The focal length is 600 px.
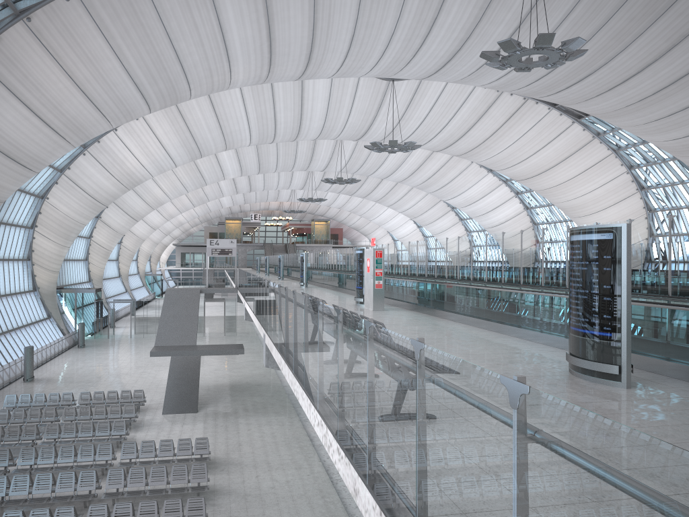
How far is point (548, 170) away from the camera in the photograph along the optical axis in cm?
5072

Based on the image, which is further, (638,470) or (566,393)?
(566,393)

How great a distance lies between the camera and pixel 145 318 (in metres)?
49.6

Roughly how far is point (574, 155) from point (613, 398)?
4613 cm

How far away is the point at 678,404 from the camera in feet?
19.8

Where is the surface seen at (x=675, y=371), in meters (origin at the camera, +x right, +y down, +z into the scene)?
(4.10, 1.41, 7.40)

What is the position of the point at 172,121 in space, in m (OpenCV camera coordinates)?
(-11.91, -9.49, 41.35)

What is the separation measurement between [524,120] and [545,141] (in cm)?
305

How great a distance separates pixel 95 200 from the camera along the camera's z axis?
44014mm

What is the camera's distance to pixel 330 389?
16.6 ft

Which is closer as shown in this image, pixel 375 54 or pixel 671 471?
pixel 671 471

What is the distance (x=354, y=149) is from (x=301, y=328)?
2269 inches

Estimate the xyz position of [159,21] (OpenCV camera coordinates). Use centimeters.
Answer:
(-740, -950, 2390)

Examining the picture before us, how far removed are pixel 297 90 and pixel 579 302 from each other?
37.3 meters

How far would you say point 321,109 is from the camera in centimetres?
4445

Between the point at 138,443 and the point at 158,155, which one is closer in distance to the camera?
the point at 138,443

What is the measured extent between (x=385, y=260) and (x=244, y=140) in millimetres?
24912

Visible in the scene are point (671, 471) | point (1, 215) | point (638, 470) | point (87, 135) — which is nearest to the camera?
point (671, 471)

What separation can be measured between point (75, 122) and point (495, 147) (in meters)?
33.9

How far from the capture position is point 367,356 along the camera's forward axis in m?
3.83

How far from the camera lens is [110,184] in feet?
143

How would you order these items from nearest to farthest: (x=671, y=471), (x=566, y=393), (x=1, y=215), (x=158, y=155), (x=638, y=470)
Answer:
(x=671, y=471)
(x=638, y=470)
(x=566, y=393)
(x=1, y=215)
(x=158, y=155)

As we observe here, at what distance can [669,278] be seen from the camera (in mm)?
9658
